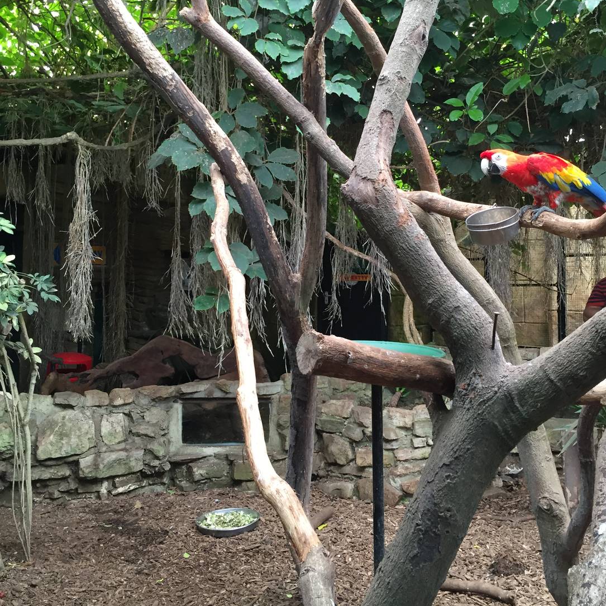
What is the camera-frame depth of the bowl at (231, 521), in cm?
365.0
